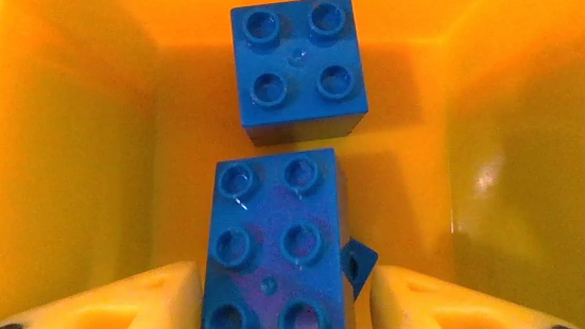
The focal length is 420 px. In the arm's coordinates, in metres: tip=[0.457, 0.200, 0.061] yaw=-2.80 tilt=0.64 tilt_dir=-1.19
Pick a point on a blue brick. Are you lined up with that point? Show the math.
Blue brick: pixel (359, 258)
Where the gripper would land if lowered vertically: (287, 285)
Gap right in the picture ~ 0.018 m
Gap up in the picture ~ 0.004 m
Picture right, in the arm's axes = (cos(yaw), sin(yaw)) = (cos(-2.80), sin(-2.80)) = (-0.942, -0.335)
Picture up, in the arm's axes = (-sin(yaw), cos(yaw)) = (0.335, -0.942)
Move = gap right * picture right + gap up * picture up = 0.018 * (-0.942, -0.335) + 0.004 * (0.335, -0.942) = (-0.016, -0.010) m
Goal = tip + move = (0.457, 0.200) + (-0.016, -0.010) = (0.441, 0.190) m
Distance to move = sqrt((-0.016)**2 + (-0.010)**2) = 0.019 m
Lined up (within 0.02 m)? 0.019 < 0.02, so yes
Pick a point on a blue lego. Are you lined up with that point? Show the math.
Blue lego: pixel (297, 52)
Where the gripper would land if lowered vertically: (287, 285)
Gap right in the picture ~ 0.003 m
Gap up in the picture ~ 0.054 m
Picture right, in the arm's axes = (cos(yaw), sin(yaw)) = (cos(-2.80), sin(-2.80)) = (-0.942, -0.335)
Picture up, in the arm's axes = (-sin(yaw), cos(yaw)) = (0.335, -0.942)
Move = gap right * picture right + gap up * picture up = 0.003 * (-0.942, -0.335) + 0.054 * (0.335, -0.942) = (0.015, -0.052) m
Goal = tip + move = (0.457, 0.200) + (0.015, -0.052) = (0.472, 0.148) m
Distance to move = sqrt(0.015**2 + (-0.052)**2) = 0.054 m
Lined up (within 0.02 m)? 0.054 >= 0.02, so no
